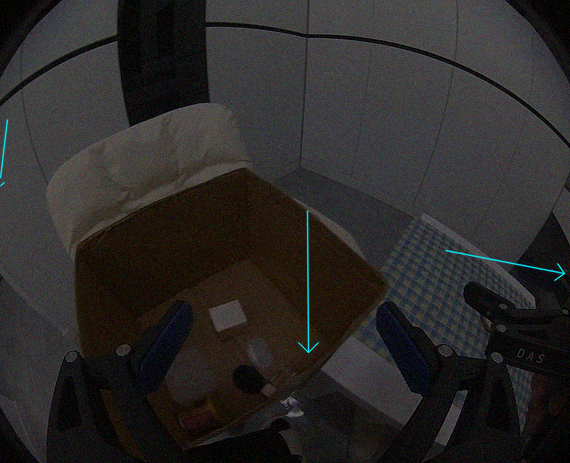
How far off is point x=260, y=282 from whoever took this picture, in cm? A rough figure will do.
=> 44 cm
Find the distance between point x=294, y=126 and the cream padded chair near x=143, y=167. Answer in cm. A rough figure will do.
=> 120 cm
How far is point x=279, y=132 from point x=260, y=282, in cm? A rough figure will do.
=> 113 cm
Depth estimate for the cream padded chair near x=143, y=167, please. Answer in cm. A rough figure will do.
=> 40 cm
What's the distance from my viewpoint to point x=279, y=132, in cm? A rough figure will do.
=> 126 cm
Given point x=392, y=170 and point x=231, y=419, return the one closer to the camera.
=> Point x=231, y=419
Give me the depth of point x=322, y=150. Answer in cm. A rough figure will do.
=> 144 cm
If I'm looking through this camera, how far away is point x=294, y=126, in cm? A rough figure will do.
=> 135 cm
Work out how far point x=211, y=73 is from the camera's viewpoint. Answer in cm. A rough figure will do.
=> 69 cm
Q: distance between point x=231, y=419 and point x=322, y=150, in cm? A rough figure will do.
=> 154 cm
